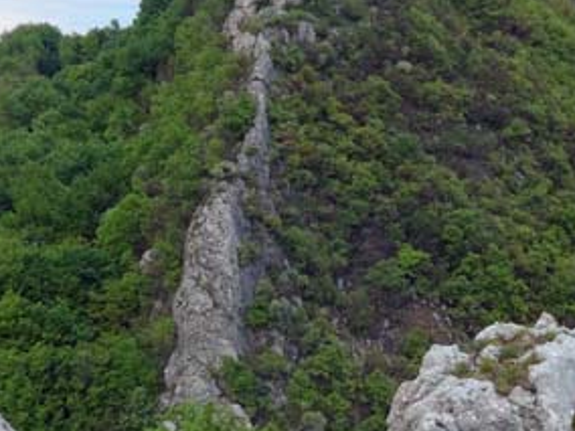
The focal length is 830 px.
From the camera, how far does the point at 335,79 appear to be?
31657 millimetres

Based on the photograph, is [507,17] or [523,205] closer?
[523,205]

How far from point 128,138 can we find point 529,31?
58.0 ft

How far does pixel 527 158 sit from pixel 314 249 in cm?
1028

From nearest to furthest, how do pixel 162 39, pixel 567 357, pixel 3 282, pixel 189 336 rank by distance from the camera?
pixel 567 357 < pixel 189 336 < pixel 3 282 < pixel 162 39

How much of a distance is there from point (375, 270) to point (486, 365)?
12968 mm

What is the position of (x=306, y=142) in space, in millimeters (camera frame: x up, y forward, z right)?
(2370, 28253, 701)

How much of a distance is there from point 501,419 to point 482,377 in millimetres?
1115

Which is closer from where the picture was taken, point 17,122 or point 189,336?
point 189,336

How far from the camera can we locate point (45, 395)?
22.6 m

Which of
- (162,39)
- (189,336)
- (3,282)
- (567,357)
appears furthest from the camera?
(162,39)

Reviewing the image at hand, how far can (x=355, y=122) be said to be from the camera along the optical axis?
30.2 metres

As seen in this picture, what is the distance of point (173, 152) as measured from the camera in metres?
28.4

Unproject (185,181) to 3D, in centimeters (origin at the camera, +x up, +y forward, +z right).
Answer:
(98, 2620, -302)

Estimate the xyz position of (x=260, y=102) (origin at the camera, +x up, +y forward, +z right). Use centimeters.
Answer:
(373, 2893, -83)

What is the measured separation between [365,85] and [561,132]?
787cm

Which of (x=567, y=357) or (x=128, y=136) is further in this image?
(x=128, y=136)

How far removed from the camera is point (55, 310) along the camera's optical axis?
24.6m

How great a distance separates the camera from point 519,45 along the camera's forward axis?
117 feet

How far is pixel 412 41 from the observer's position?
3424 cm

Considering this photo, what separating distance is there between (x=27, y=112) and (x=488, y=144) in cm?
2182

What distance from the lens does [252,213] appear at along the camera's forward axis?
25.4 metres

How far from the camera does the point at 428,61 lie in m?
33.9
